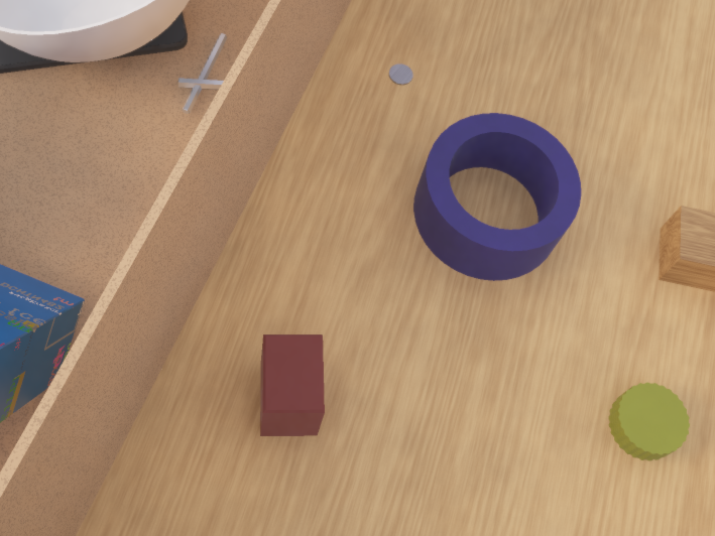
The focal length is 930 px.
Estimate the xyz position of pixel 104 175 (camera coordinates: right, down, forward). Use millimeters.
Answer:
(-175, -64, 641)

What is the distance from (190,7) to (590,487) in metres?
0.45

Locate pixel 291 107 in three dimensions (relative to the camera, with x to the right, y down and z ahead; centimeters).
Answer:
(-4.7, -11.6, 67.0)

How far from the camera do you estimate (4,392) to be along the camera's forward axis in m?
0.49

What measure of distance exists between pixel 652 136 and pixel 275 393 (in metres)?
0.37

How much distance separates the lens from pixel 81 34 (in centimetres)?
57.6

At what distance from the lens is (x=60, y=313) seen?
529 millimetres

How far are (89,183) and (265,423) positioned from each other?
21.5cm

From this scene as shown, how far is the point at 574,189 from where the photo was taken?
2.064 ft

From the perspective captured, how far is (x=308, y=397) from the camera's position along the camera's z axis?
538 millimetres

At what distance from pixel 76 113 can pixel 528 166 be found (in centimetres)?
32.4

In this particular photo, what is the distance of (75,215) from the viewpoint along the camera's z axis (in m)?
0.63

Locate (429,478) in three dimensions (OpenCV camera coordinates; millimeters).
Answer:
(45, 132, 583)

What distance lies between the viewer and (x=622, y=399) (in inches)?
23.71

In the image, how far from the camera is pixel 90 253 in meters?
0.61

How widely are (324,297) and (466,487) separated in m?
0.15

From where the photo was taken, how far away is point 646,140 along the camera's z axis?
2.341 ft
